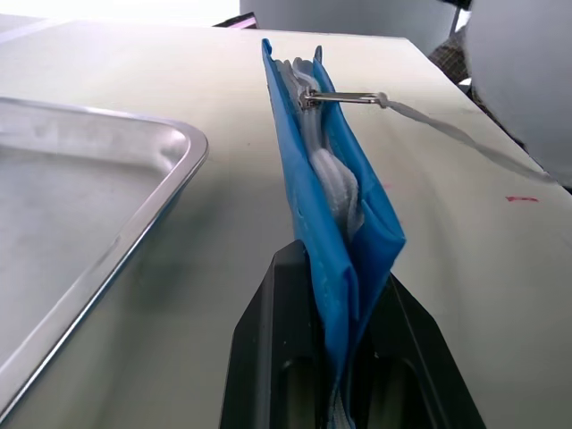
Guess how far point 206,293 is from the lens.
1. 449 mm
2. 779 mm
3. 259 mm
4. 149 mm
4. 149 mm
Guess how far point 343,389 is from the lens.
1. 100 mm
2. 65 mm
2. 65 mm
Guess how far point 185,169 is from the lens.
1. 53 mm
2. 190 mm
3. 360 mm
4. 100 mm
2. 190 mm
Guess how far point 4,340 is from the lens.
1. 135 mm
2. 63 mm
1. 135 mm
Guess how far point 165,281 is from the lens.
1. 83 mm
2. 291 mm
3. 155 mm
3. 155 mm
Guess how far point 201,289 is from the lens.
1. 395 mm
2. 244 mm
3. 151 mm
3. 151 mm
